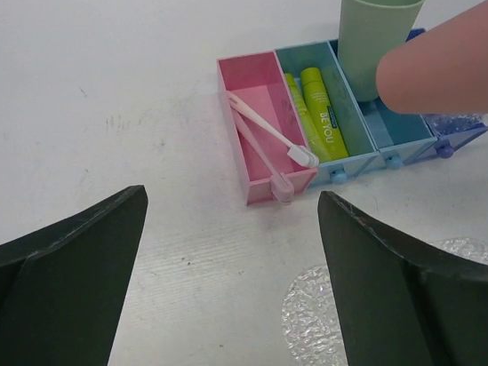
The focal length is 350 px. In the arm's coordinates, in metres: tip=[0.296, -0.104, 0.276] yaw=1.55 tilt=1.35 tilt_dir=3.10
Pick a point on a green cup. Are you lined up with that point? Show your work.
Green cup: pixel (380, 8)
Where the gripper would land, going straight down: (213, 278)
Gap right in the picture ≈ 0.150 m
Gap up in the picture ≈ 0.243 m
Picture right, in the arm's axes = (cos(yaw), sin(yaw)) = (cos(1.55), sin(1.55)) = (0.021, 1.000)
Picture up, in the arm's axes = (-sin(yaw), cos(yaw)) = (-1.000, 0.021)
Move = gap right × picture right + gap up × picture up = 0.150 × (0.021, 1.000) + 0.243 × (-1.000, 0.021) = (-0.240, 0.155) m
Target = tip + move = (0.296, -0.104) + (-0.240, 0.155) = (0.056, 0.051) m
Length of the move = √((-0.240)² + 0.155²) = 0.286 m
Lined up (within 0.02 m)? 0.286 ≥ 0.02, so no
